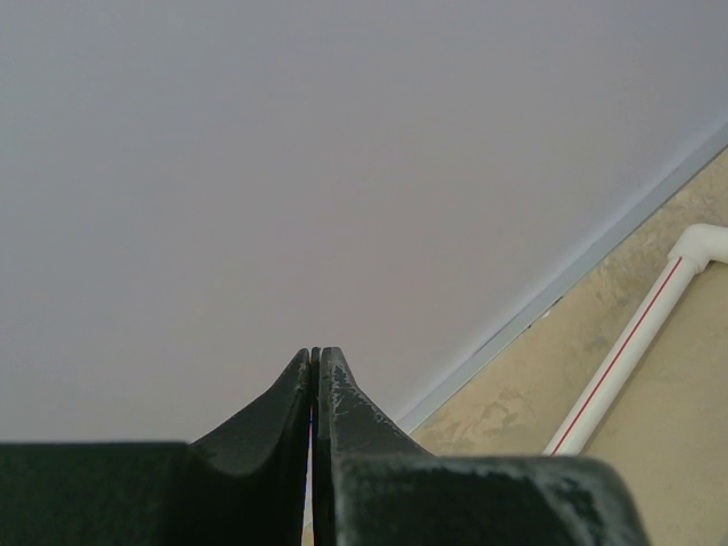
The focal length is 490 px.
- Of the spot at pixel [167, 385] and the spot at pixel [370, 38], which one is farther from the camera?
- the spot at pixel [167, 385]
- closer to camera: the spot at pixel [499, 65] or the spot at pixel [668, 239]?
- the spot at pixel [499, 65]
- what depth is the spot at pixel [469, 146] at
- 459 millimeters
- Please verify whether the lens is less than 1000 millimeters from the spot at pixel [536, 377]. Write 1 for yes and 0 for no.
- 1
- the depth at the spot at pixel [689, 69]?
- 539 millimeters
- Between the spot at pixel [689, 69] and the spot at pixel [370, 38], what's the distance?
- 388 millimeters
